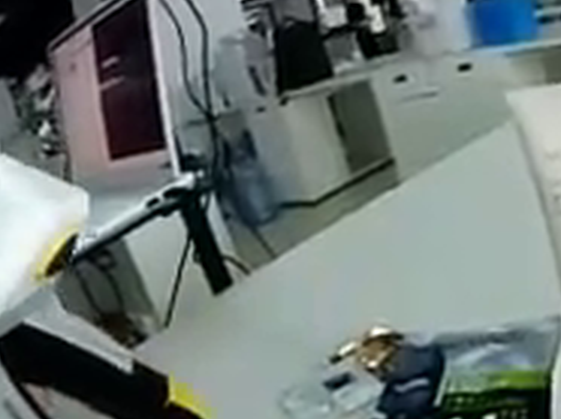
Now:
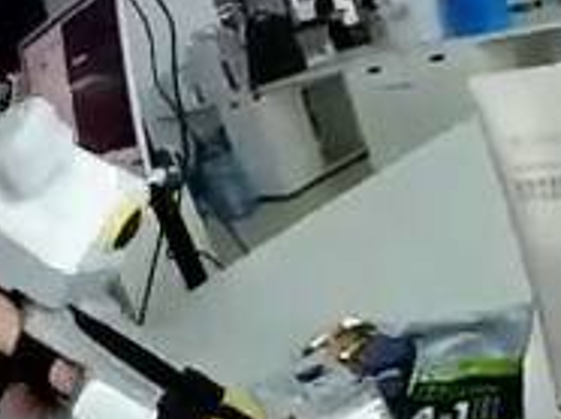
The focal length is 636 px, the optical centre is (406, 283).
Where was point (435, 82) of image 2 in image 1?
[462, 92]
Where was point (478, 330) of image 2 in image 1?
[506, 341]
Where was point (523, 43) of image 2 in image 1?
[550, 55]
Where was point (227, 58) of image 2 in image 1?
[254, 63]
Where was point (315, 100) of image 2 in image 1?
[341, 107]
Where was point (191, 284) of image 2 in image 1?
[216, 289]
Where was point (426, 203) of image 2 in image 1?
[455, 213]
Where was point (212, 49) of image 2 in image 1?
[239, 54]
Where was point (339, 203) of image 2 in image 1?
[365, 211]
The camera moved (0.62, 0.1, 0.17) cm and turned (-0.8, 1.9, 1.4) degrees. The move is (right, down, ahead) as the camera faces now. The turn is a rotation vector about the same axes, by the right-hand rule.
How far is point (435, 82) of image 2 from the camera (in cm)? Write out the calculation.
In image 1: (462, 92)
Lens distortion: too large to triangulate
Estimated depth ≈ 279.8 cm
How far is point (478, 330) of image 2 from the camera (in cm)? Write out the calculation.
In image 1: (506, 341)
Lens distortion: small
With the camera's turn undone = (506, 341) rotated by (0.8, -1.9, -1.4) degrees = (486, 330)
Parallax in x = 486 - 478 = 8 px, too small to triangulate
Estimated depth ≈ 43.3 cm
